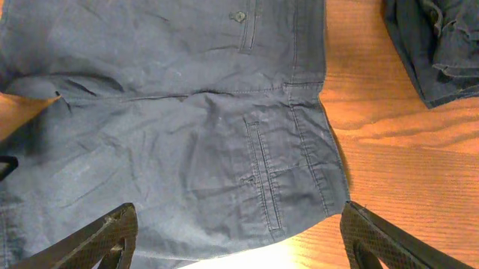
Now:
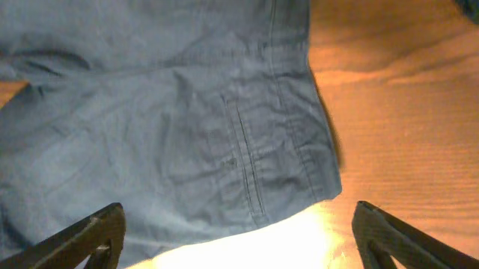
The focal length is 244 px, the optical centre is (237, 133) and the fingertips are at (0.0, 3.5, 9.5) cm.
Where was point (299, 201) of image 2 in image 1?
[313, 214]
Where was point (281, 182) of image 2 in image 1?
[297, 198]
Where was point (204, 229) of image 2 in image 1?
[223, 242]
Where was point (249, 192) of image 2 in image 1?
[267, 207]
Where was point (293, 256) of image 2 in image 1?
out of view
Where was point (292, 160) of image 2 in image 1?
[306, 178]
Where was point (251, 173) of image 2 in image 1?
[268, 189]
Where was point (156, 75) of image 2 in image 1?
[187, 100]
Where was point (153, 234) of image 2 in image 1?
[171, 248]
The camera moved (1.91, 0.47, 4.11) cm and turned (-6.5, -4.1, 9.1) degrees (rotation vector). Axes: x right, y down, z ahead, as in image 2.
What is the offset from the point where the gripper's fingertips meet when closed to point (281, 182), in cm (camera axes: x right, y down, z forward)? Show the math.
In image 1: (297, 198)
Lens distortion: too large to triangulate
Estimated depth ≈ 27.4 cm
Right of the camera = (x − centre x) × depth ÷ focal length = (281 − 237) × 27.4 ÷ 244 = 4.9 cm
Down from the camera = (y − centre y) × depth ÷ focal length = (182 − 133) × 27.4 ÷ 244 = 5.5 cm
From the fingertips = (right, down, depth) − fingertips = (4.9, 5.5, 27.4) − (0.0, 3.5, 9.5) = (4.9, 2.0, 17.9) cm
Would the fingertips close on that exact spot? no
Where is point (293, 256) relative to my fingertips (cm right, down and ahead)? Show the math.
In image 1: out of view, so can't triangulate
Estimated depth ≈ 29.6 cm
Right of the camera ≈ 6.9 cm
Down from the camera ≈ 15.1 cm
From the fingertips = (right, down, depth) − fingertips = (6.9, 15.1, 29.6) − (0.0, 3.5, 9.5) = (6.9, 11.6, 20.1) cm
Would the fingertips close on that exact spot? no
